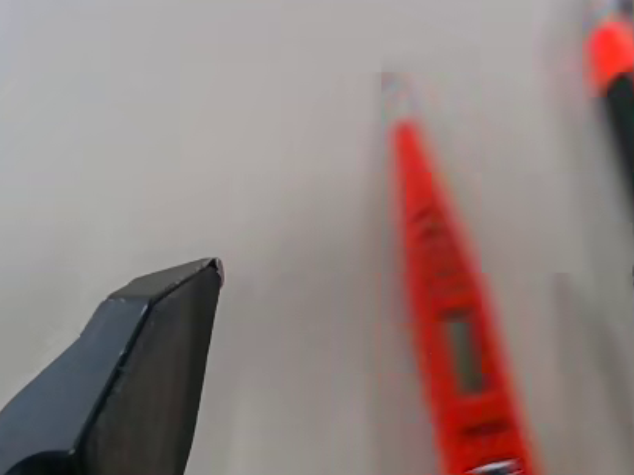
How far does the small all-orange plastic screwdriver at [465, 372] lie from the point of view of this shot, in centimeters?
approx. 11.8 centimeters
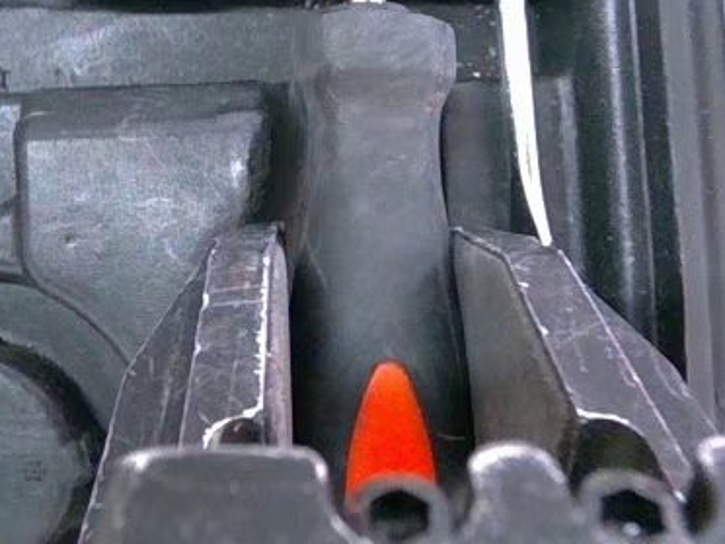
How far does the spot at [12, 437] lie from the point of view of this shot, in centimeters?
approx. 9.0 centimeters
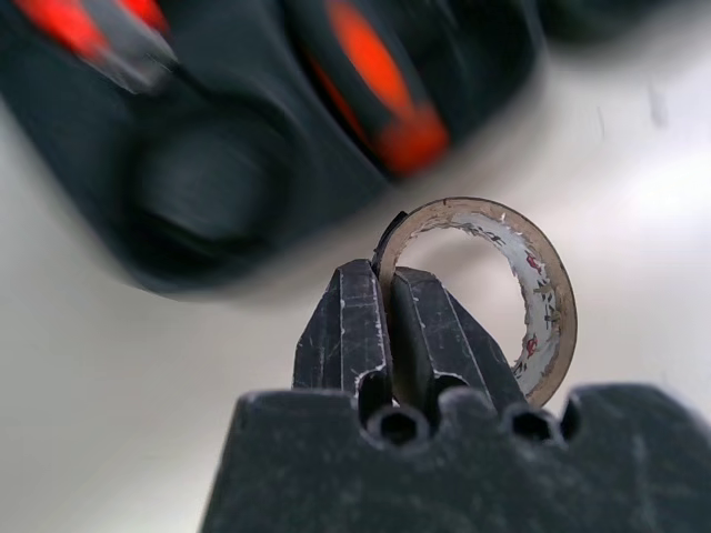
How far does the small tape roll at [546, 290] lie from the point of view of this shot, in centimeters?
approx. 10.9 centimeters
